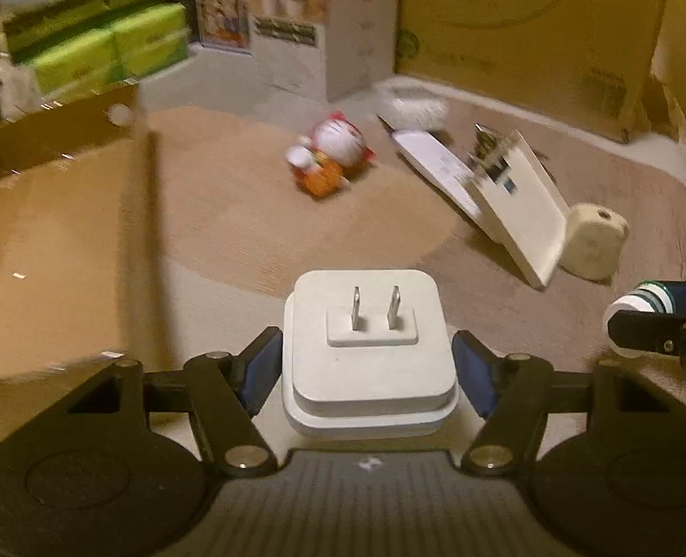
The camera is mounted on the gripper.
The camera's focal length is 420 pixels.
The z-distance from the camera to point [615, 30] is 31.2 centimeters.
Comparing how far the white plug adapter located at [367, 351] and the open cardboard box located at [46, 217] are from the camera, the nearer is the white plug adapter.
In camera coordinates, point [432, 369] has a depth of 12.7 centimeters.
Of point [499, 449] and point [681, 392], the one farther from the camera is point [681, 392].
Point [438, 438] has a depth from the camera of 19.0 centimeters.
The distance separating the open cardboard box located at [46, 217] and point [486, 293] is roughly 37.0 centimeters.
